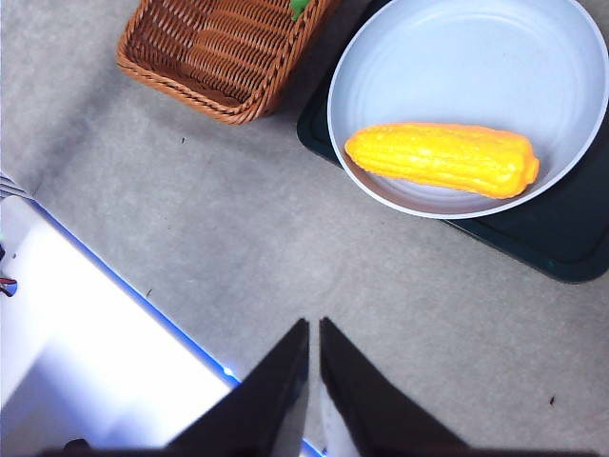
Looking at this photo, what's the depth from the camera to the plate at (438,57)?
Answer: approximately 35.7 centimeters
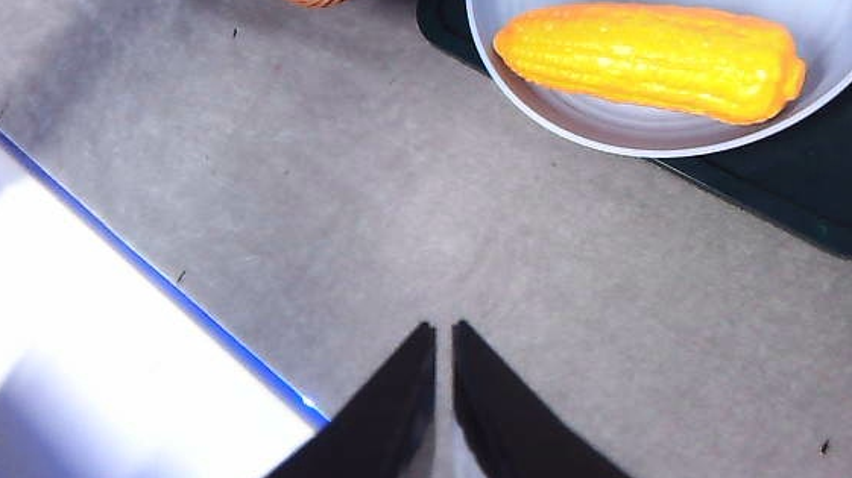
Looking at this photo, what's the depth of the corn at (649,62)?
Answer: approximately 29.1 centimeters
